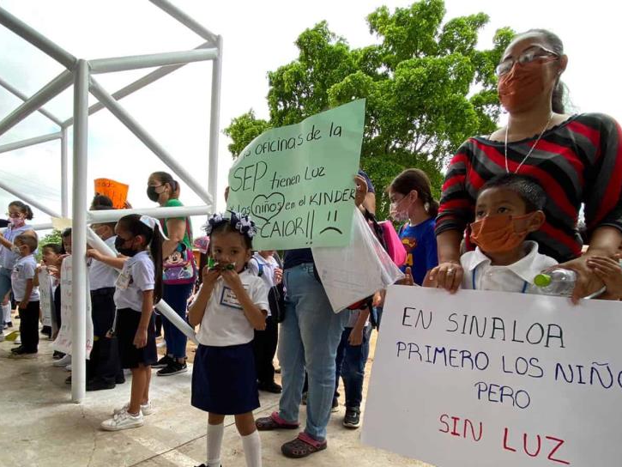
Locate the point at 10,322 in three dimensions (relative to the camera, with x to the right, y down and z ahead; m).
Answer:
(-4.29, 1.27, 5.55)

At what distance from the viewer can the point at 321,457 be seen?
2.15 m

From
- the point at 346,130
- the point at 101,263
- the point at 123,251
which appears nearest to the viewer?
the point at 346,130

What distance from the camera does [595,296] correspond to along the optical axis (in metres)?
1.06

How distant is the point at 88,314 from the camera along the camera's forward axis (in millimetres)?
2645

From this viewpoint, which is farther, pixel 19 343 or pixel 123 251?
pixel 19 343

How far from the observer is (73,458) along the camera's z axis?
77.2 inches

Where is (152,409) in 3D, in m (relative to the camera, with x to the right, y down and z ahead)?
(-1.05, 1.16, 2.62)

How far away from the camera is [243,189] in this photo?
2137mm

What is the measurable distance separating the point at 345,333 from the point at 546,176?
1983 millimetres

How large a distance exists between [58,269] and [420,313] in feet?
12.4

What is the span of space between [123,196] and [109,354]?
1257mm

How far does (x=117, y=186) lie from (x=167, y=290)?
982mm

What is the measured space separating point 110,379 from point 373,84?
9456mm

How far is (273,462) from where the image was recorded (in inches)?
81.4

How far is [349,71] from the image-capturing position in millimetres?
11416

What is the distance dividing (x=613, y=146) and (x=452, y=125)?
9740 millimetres

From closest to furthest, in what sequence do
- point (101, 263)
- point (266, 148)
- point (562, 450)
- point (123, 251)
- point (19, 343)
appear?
point (562, 450)
point (266, 148)
point (123, 251)
point (101, 263)
point (19, 343)

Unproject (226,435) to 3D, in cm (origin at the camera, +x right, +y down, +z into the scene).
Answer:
(-50, 118, 234)

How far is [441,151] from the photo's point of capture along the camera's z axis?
1091 cm

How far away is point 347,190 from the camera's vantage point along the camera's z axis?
169 centimetres

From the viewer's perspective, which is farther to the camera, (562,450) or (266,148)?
(266,148)

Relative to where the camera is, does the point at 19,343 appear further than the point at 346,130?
Yes
